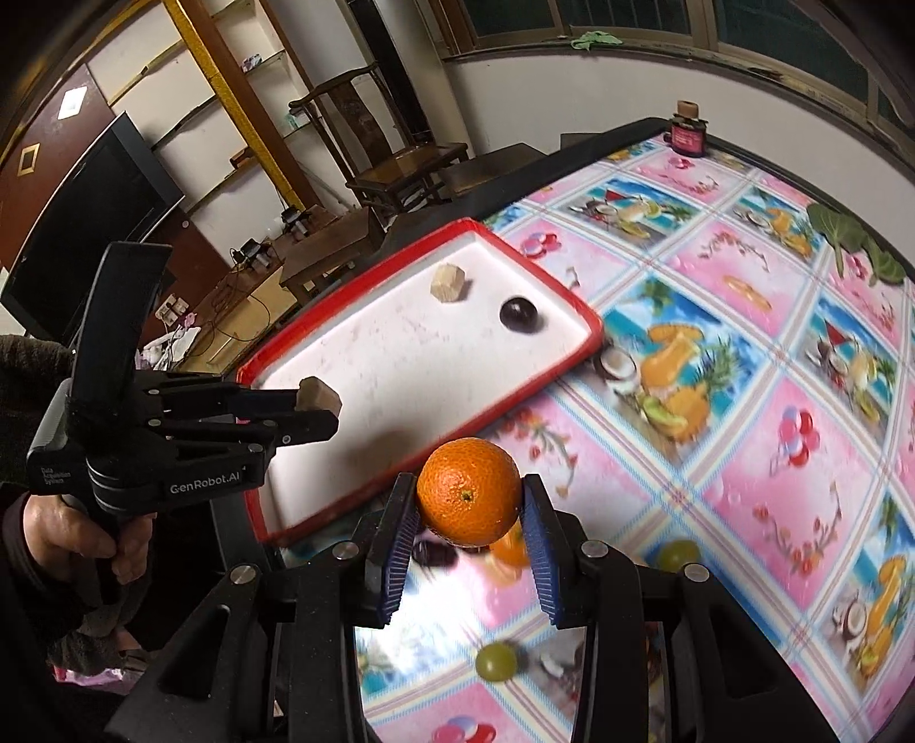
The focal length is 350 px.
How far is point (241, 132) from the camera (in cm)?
115.2
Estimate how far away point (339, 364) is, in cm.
31.5
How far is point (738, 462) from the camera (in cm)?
17.7
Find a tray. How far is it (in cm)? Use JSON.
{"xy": [421, 372], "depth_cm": 28.1}
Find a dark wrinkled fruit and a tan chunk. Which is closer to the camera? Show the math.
Dark wrinkled fruit: at (519, 315), depth ≈ 25.8 cm
Tan chunk: at (446, 287), depth ≈ 29.6 cm
Depths: 25.8 < 29.6
Closer: dark wrinkled fruit
